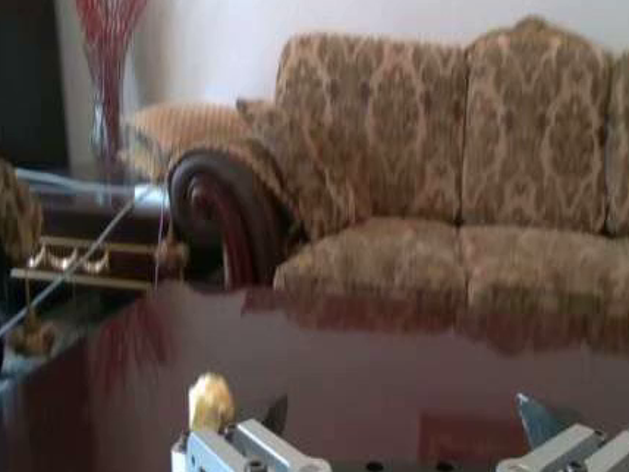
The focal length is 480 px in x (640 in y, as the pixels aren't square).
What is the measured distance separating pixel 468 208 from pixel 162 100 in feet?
4.851

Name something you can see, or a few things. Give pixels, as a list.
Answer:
- yellowish scrap (208,402)

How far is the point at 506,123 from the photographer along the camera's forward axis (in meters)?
1.712

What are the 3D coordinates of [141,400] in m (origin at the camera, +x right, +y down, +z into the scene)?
(-0.199, 0.145, 0.581)

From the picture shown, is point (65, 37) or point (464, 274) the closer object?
point (464, 274)

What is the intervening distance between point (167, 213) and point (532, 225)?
124.8 centimetres

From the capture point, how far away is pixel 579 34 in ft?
6.163

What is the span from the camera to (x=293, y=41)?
1.892 meters

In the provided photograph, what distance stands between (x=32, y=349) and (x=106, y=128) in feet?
3.915

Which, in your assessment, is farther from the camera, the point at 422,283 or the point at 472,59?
the point at 472,59

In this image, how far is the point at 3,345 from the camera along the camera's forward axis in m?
1.147

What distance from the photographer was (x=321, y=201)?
1462 mm

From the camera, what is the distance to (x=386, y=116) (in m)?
1.799

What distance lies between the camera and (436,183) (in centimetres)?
175.6

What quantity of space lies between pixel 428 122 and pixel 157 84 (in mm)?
1315

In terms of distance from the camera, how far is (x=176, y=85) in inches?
91.88

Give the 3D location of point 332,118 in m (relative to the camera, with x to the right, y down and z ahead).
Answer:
(0.074, -0.337, 1.836)

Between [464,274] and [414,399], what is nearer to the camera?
[414,399]
